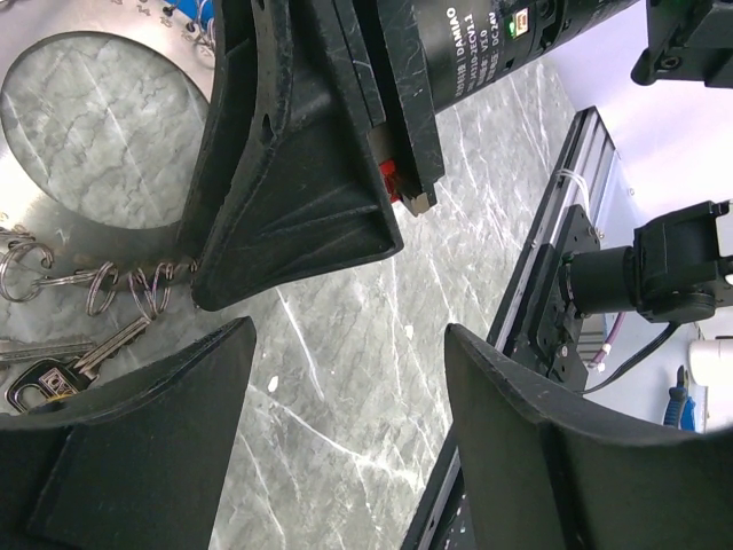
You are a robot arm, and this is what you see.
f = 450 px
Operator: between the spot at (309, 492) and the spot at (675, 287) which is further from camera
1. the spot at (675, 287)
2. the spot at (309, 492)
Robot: 1. the spot at (675, 287)
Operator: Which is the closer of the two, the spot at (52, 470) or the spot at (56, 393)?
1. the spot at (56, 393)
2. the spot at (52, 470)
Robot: 2. the spot at (52, 470)
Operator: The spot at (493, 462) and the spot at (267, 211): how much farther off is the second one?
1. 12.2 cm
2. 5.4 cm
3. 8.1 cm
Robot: 2. 5.4 cm
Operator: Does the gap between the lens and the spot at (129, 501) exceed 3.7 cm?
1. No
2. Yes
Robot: 2. Yes
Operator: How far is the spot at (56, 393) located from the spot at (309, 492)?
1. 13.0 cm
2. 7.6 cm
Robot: 1. 13.0 cm
